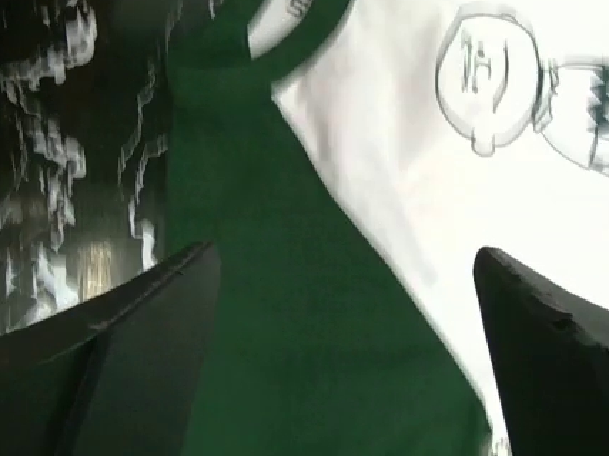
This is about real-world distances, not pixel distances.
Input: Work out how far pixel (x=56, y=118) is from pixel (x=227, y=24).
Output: 0.116 meters
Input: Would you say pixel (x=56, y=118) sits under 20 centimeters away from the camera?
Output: No
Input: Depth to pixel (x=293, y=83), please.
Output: 0.354 meters
